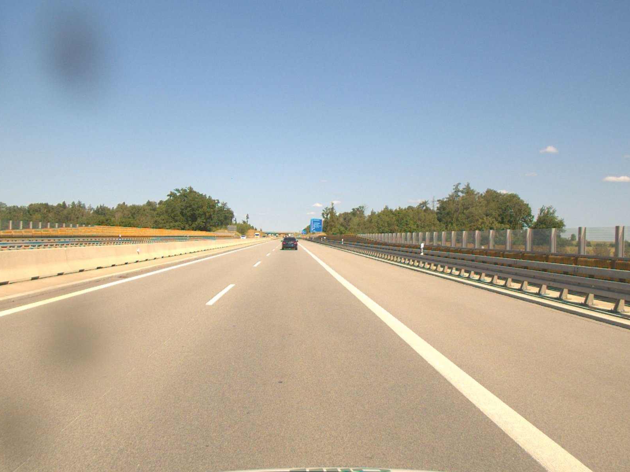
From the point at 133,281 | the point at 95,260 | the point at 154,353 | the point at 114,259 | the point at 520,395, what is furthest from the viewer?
the point at 114,259

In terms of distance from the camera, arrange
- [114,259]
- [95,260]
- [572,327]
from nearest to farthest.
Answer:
[572,327]
[95,260]
[114,259]

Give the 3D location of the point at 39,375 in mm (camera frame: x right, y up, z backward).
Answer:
(-3013, -1459, -6934)

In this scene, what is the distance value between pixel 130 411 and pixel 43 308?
8.36m

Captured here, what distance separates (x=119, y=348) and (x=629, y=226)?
41.0 feet

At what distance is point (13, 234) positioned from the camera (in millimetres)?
50470

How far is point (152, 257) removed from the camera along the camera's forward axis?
33.1 metres

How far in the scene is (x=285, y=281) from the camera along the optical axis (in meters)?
21.2

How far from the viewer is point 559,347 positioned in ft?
29.5

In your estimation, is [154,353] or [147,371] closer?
[147,371]

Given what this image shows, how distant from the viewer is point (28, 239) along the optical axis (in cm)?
5057

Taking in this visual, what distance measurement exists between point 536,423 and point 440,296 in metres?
11.2

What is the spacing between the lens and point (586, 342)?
372 inches

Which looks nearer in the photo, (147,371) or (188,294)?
(147,371)

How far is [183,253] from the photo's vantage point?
42.8m

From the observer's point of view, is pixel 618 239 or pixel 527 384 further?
pixel 618 239

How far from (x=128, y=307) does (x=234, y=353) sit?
5695mm

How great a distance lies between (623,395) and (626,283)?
9.76 m

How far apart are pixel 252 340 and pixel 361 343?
62.7 inches

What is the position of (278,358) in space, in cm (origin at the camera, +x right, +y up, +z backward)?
(-46, -146, -794)

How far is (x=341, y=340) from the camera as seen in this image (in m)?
9.44

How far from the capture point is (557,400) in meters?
6.05

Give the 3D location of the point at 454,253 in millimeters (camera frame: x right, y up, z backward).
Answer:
(5700, -665, -26108)
